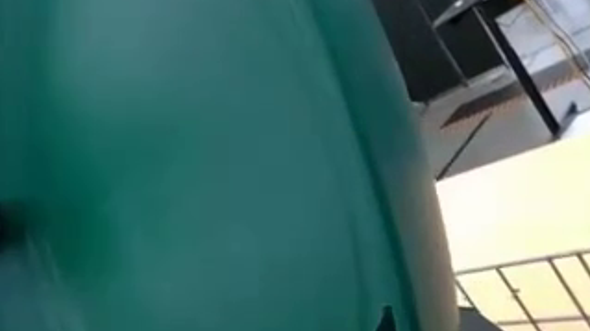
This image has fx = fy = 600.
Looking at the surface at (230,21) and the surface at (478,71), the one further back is the surface at (478,71).
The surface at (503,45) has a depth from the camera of 3.025 m.
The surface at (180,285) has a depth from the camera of 0.168 m.
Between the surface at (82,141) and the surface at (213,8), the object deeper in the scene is the surface at (82,141).
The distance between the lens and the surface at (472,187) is 1.316 m.
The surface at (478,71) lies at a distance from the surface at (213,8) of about 5.562 m.
